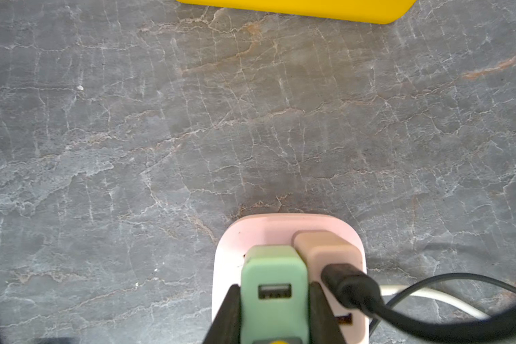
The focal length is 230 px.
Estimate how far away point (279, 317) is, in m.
0.08
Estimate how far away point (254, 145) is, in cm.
18.0
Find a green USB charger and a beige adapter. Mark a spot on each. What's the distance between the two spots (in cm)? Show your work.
Green USB charger: pixel (275, 271), depth ≈ 8.1 cm
Beige adapter: pixel (322, 249), depth ≈ 9.7 cm
Offset in the image plane ≈ 2.0 cm
Depth offset = 9.7 - 8.1 = 1.6 cm
Straight-line distance = √(offset in the image plane² + depth offset²) = √(2.0² + 1.6²) = 2.6 cm
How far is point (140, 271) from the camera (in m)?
0.17
